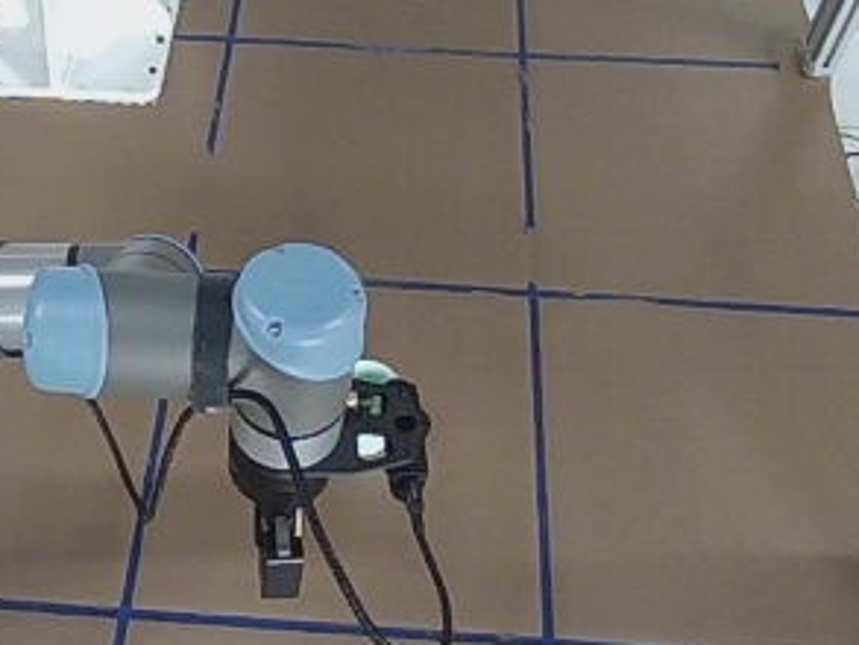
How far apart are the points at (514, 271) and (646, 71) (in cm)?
39.5
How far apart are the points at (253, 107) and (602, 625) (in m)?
0.771
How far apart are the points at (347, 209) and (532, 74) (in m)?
0.345
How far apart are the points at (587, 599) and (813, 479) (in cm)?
27.9
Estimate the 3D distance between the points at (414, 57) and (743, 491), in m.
0.712
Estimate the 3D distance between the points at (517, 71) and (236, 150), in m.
0.398
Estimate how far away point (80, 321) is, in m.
0.606
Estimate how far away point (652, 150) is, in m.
1.373
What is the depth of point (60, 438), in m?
1.127
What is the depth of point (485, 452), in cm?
112.3
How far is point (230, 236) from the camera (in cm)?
128.9
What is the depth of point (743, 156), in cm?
136.5
